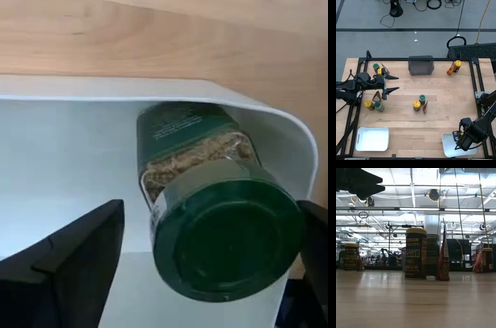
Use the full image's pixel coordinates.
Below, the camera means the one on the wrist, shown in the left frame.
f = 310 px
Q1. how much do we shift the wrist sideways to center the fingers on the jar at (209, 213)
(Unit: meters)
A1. 0.002 metres to the left

